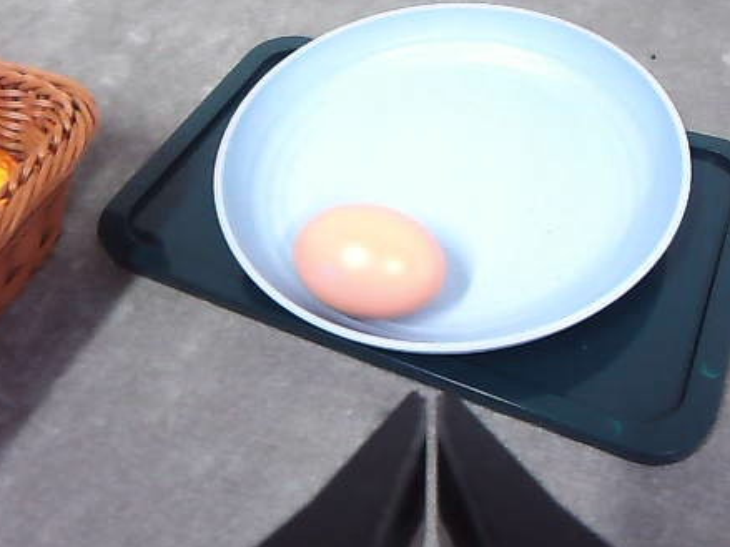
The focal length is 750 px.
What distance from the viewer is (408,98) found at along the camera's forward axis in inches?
14.44

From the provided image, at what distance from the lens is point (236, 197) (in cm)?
32.2

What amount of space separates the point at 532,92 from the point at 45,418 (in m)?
0.25

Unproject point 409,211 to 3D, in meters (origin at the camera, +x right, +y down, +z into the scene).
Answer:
(0.020, -0.027, 0.330)

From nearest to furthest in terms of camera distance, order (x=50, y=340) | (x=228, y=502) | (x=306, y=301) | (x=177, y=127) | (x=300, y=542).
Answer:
(x=300, y=542), (x=228, y=502), (x=306, y=301), (x=50, y=340), (x=177, y=127)

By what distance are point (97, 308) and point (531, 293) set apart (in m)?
0.18

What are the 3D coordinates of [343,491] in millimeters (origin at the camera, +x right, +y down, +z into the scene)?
(-2, 25, 90)

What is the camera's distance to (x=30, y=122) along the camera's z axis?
32.7 cm

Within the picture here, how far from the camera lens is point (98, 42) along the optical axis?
438 mm

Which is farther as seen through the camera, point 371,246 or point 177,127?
point 177,127

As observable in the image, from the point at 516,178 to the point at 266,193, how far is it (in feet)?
0.37

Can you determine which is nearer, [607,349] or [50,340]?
[607,349]

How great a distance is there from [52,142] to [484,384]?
0.19 metres

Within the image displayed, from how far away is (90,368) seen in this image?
30.7 cm

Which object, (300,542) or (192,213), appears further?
(192,213)

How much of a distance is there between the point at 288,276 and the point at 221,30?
7.89 inches

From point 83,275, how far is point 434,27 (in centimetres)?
20.2

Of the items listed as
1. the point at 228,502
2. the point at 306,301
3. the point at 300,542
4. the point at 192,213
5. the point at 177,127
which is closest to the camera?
the point at 300,542

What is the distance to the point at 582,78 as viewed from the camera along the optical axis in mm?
346

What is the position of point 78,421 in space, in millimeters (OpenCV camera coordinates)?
(-105, 54, 293)

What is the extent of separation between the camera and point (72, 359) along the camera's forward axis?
1.016 ft

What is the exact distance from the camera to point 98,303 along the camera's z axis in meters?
0.33

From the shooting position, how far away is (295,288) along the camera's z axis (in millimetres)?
296
